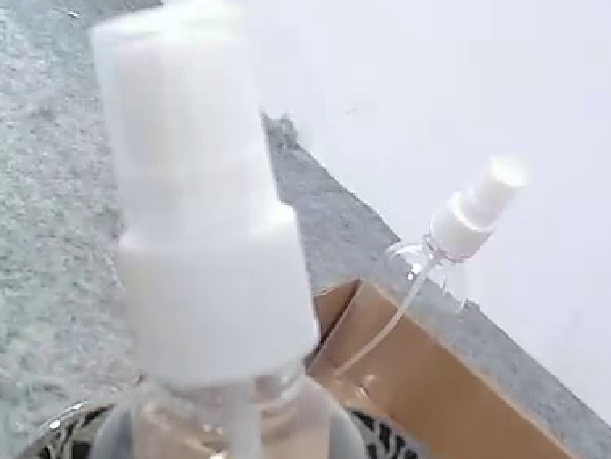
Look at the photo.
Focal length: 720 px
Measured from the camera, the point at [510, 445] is 35.4 centimeters away.
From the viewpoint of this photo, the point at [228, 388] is 9.2 centimeters away.
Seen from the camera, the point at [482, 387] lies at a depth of 35.9 centimeters.
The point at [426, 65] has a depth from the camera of 54.7 centimeters.
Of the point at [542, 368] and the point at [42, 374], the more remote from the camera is the point at [542, 368].
